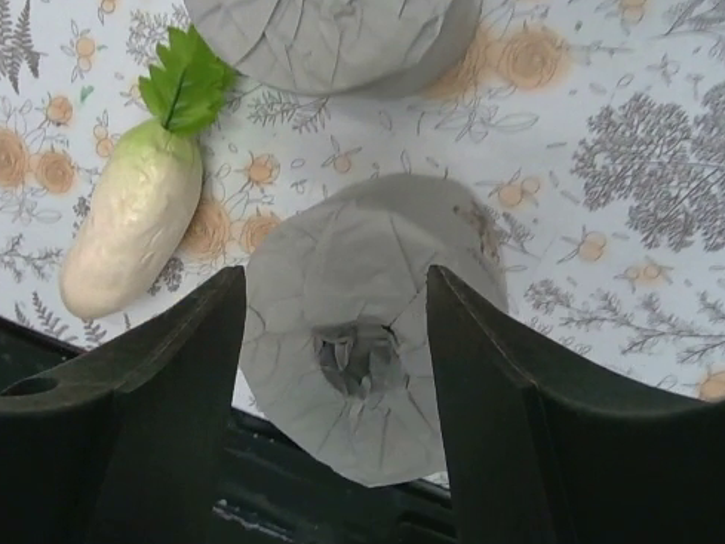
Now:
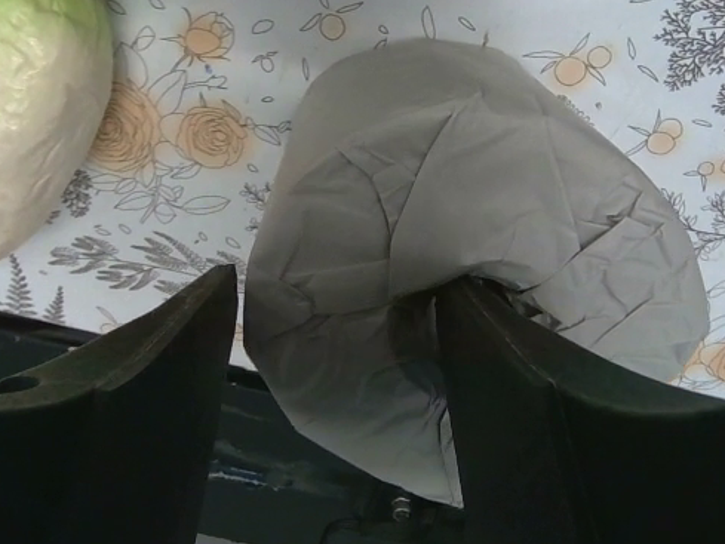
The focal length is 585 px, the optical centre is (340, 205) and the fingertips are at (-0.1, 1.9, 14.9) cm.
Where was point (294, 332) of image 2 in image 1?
[254, 342]
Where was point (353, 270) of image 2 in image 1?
[284, 303]
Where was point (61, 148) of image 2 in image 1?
[161, 235]
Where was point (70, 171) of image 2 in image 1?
[167, 253]
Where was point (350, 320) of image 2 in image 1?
[287, 338]
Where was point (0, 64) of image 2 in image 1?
[133, 180]
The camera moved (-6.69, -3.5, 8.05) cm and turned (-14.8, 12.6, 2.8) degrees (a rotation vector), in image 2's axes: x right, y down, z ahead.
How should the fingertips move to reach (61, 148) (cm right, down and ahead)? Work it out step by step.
In image 1: (161, 235)
Lens distortion: small
With the camera's turn undone = (161, 235) rotated by (14.8, -12.6, -2.8) degrees = (0, 90)
Disparity in x = 0 − 61 = -61 px
Pixels from centre = 0 − 340 = -340 px
Depth = (focal length × move right − pixels from centre × move ahead) ÷ disparity = (585 × (-6.69) − (-340) × 8.05) ÷ (-61) = (-3913.65 − (-2737)) ÷ (-61) = -1176.65 ÷ (-61) = 19.3 cm
Right of the camera = (x − centre x) × depth ÷ focal length = (61 − 340) × 19.3 ÷ 585 = -9.2 cm
Down from the camera = (y − centre y) × depth ÷ focal length = (148 − 205) × 19.3 ÷ 585 = -1.9 cm
Offset = (right, down, depth) − fingertips = (-9.2, -1.9, 19.3) − (-0.1, 1.9, 14.9) = (-9.1, -3.8, 4.4) cm
Is that point where the fingertips would close? no
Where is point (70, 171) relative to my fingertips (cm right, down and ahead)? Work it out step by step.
In image 1: (167, 253)
Lens distortion: small
With the camera's turn undone = (167, 253) rotated by (14.8, -12.6, -2.8) degrees = (10, 110)
Disparity in y = 110 − 171 = -61 px
Pixels from centre = 110 − 205 = -95 px
Depth = (focal length × move down − pixels from centre × move ahead) ÷ disparity = (585 × (-3.5) − (-95) × 8.05) ÷ (-61) = (-2047.5 − (-764.75)) ÷ (-61) = -1282.75 ÷ (-61) = 21.0 cm
Right of the camera = (x − centre x) × depth ÷ focal length = (70 − 340) × 21.0 ÷ 585 = -9.7 cm
Down from the camera = (y − centre y) × depth ÷ focal length = (171 − 205) × 21.0 ÷ 585 = -1.2 cm
Offset = (right, down, depth) − fingertips = (-9.7, -1.2, 21.0) − (-0.1, 1.9, 14.9) = (-9.6, -3.1, 6.1) cm
Is that point where the fingertips would close? no
